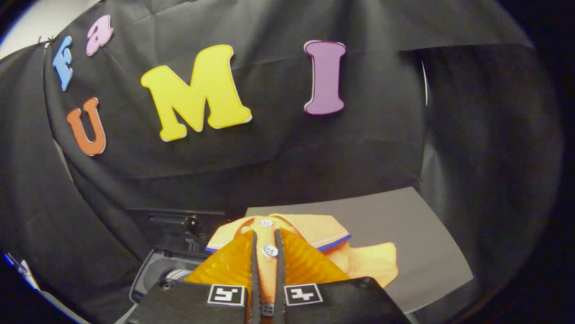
[INFO] 3D dist the washing machine at pixel (158, 276) to the small square black-and-white marker at pixel (225, 294): 672 millimetres
[INFO] camera range to the surface at (334, 20): 472 millimetres
[INFO] true distance the surface at (379, 99) to the surface at (334, 20): 336 millimetres
[INFO] the washing machine at pixel (158, 276) distance from lens: 448 millimetres
[INFO] camera proximity the surface at (278, 195) vs the small square black-and-white marker at pixel (225, 294): The small square black-and-white marker at pixel (225, 294)
